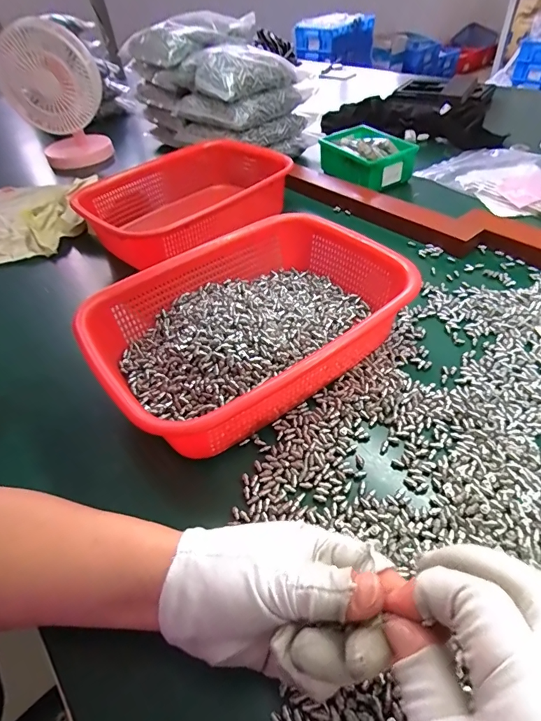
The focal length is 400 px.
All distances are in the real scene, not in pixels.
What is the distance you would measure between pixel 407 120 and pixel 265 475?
784mm

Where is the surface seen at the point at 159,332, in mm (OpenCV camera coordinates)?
(-115, -28, 415)

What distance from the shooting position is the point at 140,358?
1.313ft

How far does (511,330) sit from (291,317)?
220 millimetres

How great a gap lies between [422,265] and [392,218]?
138 millimetres

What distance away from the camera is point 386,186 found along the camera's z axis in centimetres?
64.9

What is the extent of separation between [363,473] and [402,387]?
93 millimetres

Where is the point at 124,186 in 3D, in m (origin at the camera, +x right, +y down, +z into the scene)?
(-0.220, -0.261, 0.607)

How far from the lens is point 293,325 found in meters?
0.39

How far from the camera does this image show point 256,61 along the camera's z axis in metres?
0.67

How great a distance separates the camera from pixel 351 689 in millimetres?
218

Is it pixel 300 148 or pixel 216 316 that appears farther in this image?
pixel 300 148

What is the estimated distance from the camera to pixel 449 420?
0.34 metres

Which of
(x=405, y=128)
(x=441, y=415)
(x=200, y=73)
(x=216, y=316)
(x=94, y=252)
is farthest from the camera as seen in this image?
(x=405, y=128)

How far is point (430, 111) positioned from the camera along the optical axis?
76.2 centimetres

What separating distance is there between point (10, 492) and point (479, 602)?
281 millimetres

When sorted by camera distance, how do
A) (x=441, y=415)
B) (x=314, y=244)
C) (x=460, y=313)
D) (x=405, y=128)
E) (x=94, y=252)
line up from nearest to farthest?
(x=441, y=415) → (x=460, y=313) → (x=314, y=244) → (x=94, y=252) → (x=405, y=128)

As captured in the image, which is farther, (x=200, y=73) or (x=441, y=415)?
(x=200, y=73)

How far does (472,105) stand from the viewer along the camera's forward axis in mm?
726

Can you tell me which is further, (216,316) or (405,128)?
(405,128)

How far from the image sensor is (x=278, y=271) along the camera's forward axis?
0.49 metres

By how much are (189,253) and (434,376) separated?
27.4 centimetres

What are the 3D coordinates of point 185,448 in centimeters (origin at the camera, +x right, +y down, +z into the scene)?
(-6.1, 6.4, 29.1)
